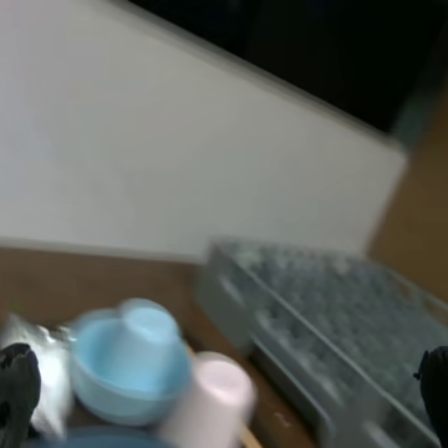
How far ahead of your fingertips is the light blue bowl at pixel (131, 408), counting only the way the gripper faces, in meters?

Around 0.178 meters

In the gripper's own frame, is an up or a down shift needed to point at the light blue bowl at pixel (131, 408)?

Down

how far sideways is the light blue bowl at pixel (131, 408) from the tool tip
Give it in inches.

Left by 3.4 inches

